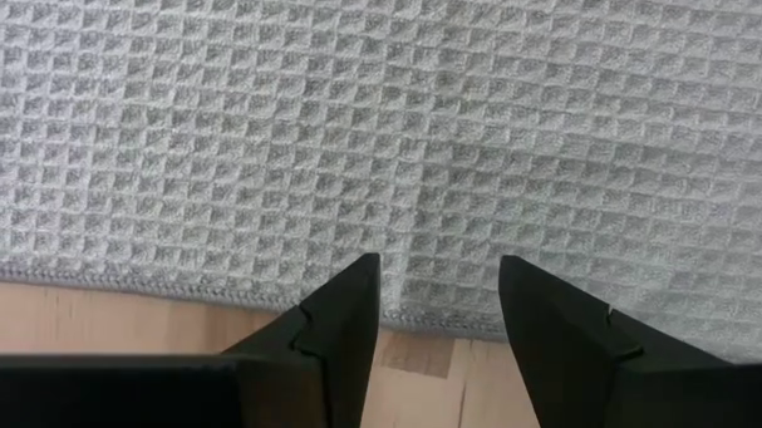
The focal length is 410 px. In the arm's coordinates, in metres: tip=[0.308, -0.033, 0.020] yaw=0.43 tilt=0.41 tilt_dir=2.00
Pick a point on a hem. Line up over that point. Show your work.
Hem: at (152, 285)
Where the gripper would land: (437, 274)
Gap right in the picture ~ -0.093 m
Gap up in the picture ~ -0.004 m
Picture right, in the arm's axes = (cos(yaw), sin(yaw)) = (cos(0.43), sin(0.43)) = (0.909, 0.417)
Picture up, in the arm's axes = (-sin(yaw), cos(yaw)) = (-0.417, 0.909)
Move = gap right * picture right + gap up * picture up = -0.093 * (0.909, 0.417) + (-0.004) * (-0.417, 0.909) = (-0.083, -0.042) m
New position = tip + move = (0.308, -0.033) + (-0.083, -0.042) = (0.225, -0.075) m
Distance to move = sqrt((-0.083)**2 + (-0.042)**2) = 0.093 m
Lined up to begin with (within 0.02 m)? 0.093 >= 0.02, so no
